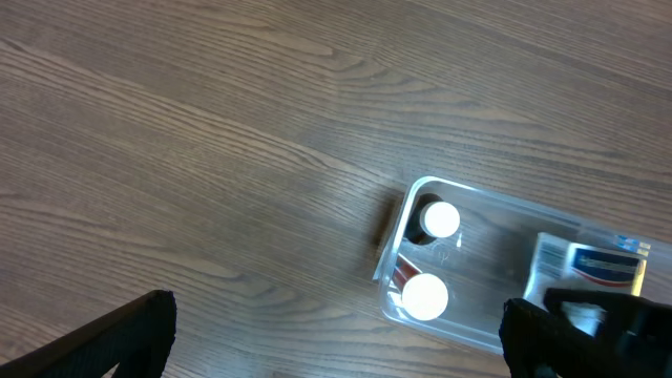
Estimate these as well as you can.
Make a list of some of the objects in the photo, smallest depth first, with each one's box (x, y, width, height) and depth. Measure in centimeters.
white-capped bottle: [404, 193, 56, 52], 28.0 cm
clear plastic bin: [374, 176, 249, 178], 39.4 cm

